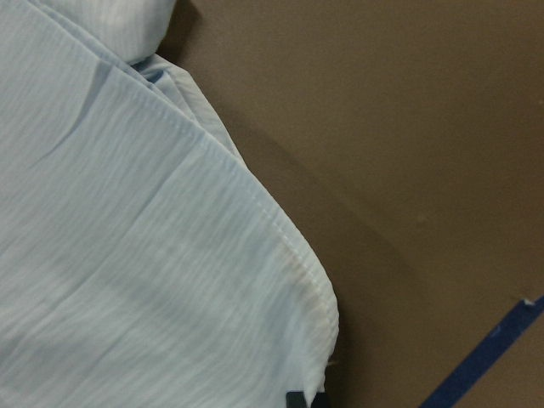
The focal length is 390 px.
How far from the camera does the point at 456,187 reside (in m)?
0.184

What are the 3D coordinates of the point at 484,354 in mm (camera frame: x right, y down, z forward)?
(93, 67, 174)

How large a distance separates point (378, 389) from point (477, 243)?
8.0 centimetres

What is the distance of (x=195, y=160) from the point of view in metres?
0.190

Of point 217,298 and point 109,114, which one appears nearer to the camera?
point 217,298

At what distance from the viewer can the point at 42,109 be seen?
0.208m

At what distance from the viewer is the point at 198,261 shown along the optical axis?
0.186m

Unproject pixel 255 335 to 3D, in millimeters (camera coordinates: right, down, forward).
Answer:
(-8, 57, 169)

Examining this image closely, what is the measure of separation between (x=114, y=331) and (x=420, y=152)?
0.554 ft

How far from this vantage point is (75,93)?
0.673ft

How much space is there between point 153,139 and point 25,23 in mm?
103

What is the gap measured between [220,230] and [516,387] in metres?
0.148

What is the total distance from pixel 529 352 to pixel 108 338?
0.191m

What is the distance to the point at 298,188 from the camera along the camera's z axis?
0.191 meters

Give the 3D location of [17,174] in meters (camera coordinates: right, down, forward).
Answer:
(-0.135, -0.015, 0.206)

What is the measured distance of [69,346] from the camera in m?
0.189

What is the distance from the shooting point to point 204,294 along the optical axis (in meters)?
0.183

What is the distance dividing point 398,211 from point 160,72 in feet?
0.450

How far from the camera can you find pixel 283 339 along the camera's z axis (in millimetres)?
159
